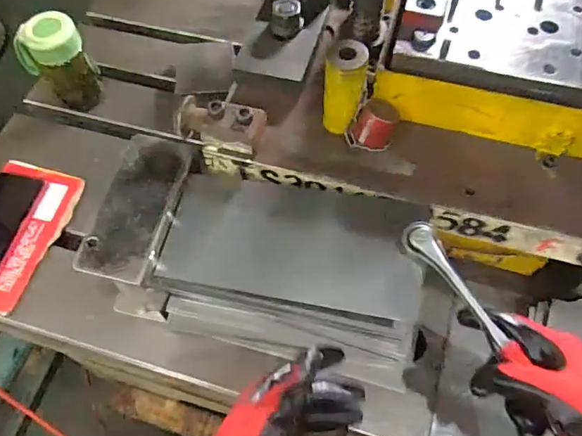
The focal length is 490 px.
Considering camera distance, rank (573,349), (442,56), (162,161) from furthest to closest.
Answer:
(162,161) → (442,56) → (573,349)

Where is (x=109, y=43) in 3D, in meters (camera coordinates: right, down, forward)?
(-0.273, -0.262, 0.748)

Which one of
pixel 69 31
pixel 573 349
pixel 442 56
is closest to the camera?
pixel 573 349

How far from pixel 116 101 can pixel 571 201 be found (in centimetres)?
62.8

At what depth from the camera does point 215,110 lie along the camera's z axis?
50.9cm

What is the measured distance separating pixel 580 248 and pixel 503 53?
0.207 m

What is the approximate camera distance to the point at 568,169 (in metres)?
0.496

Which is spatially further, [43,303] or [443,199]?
[43,303]

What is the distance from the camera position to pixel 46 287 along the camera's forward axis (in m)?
0.607

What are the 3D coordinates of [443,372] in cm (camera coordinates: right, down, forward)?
(16.8, 17.0, 53.7)

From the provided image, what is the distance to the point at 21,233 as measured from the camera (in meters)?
0.630

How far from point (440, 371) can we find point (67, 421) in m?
1.395

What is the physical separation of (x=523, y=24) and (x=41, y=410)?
163.7cm

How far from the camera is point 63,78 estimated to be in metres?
0.692

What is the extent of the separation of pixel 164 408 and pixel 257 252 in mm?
896

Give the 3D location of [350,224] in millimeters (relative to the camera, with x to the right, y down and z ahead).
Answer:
(65, 7, 532)

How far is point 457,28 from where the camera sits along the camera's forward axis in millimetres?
497

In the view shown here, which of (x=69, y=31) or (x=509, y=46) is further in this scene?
(x=69, y=31)

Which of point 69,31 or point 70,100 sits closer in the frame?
point 69,31

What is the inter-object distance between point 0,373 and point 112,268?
111.6 centimetres

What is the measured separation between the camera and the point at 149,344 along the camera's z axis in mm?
557

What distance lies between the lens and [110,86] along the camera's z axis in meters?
0.748

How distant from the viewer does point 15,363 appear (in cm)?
137.1
